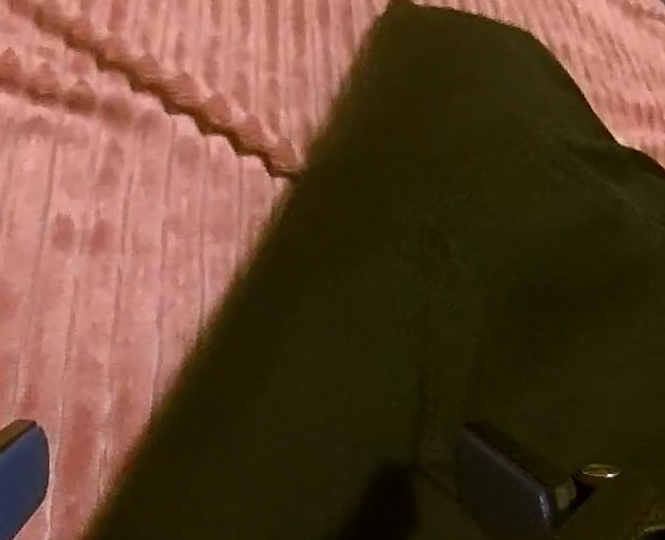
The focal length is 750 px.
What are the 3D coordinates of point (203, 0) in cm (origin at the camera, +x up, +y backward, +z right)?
(10.9, -28.6, -5.0)

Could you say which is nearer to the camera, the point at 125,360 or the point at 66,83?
the point at 125,360

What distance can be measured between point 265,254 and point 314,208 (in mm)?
25

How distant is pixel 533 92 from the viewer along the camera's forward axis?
0.304 meters

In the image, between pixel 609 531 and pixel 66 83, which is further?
pixel 66 83

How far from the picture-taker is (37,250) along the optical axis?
0.200 meters

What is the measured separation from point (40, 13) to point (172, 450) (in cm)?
15.8

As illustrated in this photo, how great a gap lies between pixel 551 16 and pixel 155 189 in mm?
311

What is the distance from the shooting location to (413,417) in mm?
203

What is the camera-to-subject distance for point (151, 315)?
21.0 cm

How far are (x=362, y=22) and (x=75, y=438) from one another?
231 mm

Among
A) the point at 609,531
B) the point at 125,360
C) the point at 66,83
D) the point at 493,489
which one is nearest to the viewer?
the point at 609,531

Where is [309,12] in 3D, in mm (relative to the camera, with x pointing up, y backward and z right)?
(112, -315, -9)

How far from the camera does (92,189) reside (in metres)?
0.220

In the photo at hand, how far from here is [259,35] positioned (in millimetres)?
292

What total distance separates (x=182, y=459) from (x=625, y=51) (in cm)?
41.5

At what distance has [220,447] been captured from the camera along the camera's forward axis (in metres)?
0.181

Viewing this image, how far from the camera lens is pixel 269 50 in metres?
0.290

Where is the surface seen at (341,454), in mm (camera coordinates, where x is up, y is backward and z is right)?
(-47, -190, 3)

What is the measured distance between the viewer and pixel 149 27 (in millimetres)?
263

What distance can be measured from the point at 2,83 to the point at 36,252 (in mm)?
65

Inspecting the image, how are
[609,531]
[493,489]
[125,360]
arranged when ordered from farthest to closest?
1. [125,360]
2. [493,489]
3. [609,531]

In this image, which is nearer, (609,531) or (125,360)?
(609,531)
